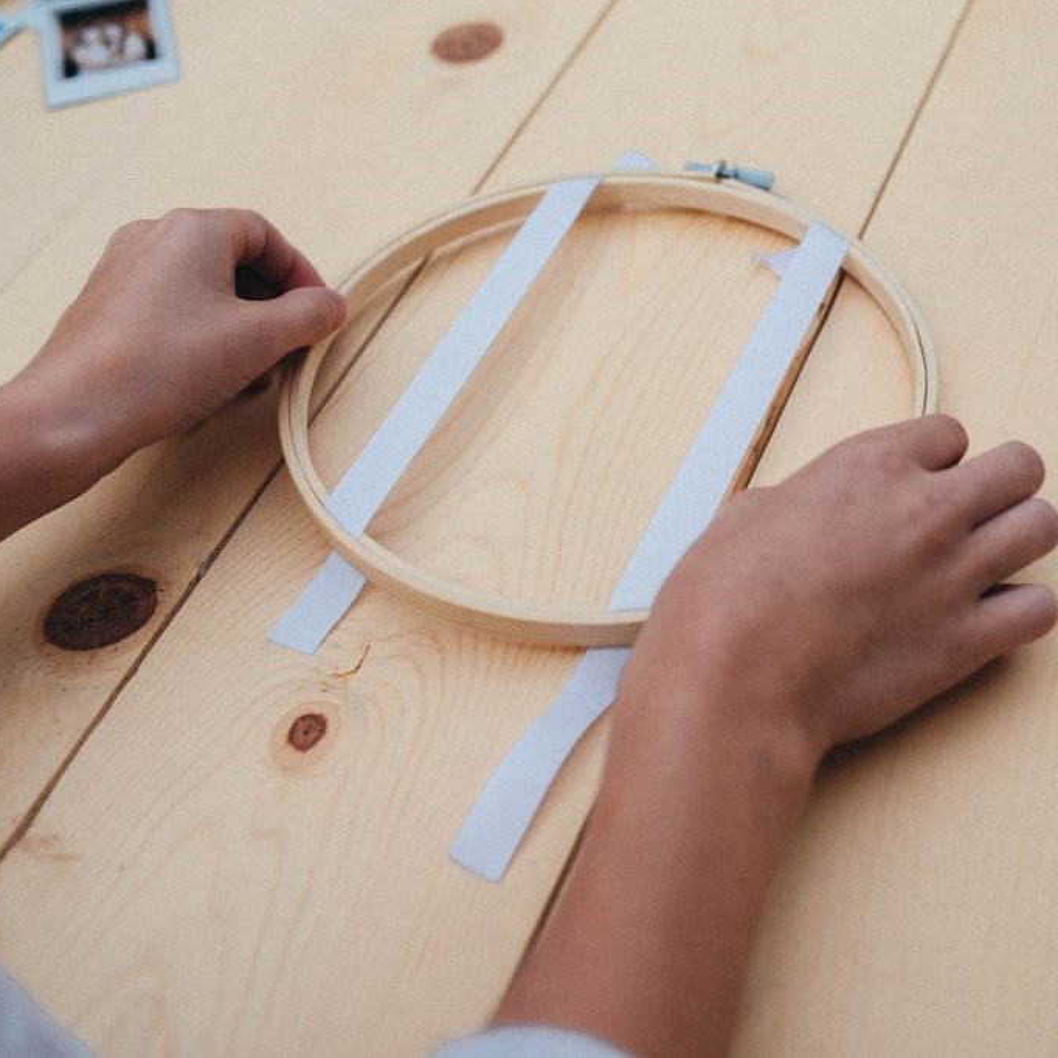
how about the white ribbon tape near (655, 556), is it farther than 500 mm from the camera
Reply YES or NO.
NO.
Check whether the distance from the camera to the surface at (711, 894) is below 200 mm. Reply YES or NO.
NO.
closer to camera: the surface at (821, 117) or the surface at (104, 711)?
The nearer one is the surface at (104, 711).
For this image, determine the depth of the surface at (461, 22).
The camera is 588 mm from the surface at (461, 22).
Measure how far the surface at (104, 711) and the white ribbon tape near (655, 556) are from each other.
I get 155 mm.
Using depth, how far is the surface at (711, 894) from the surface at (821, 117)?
Looks like 307 mm.
